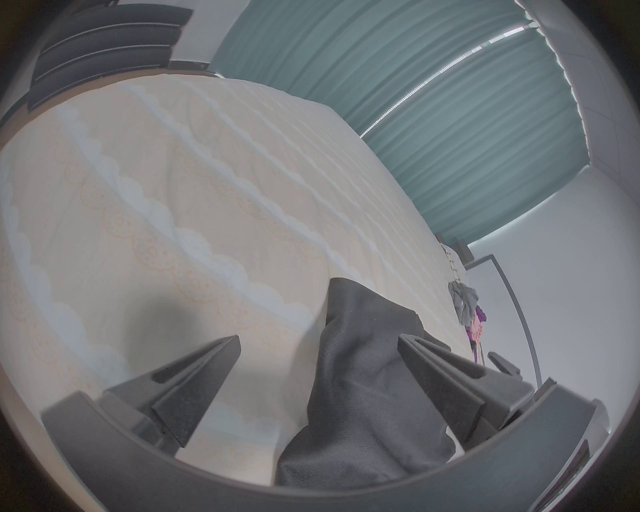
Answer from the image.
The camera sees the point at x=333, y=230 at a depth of 20.1 cm.
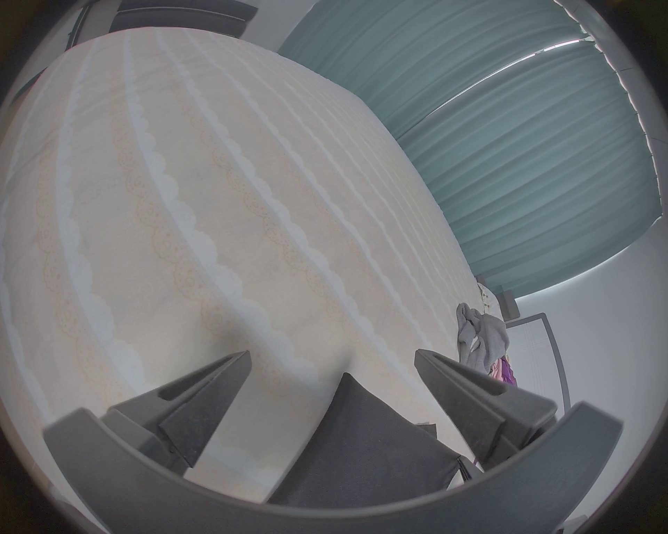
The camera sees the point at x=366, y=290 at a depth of 20.0 cm.
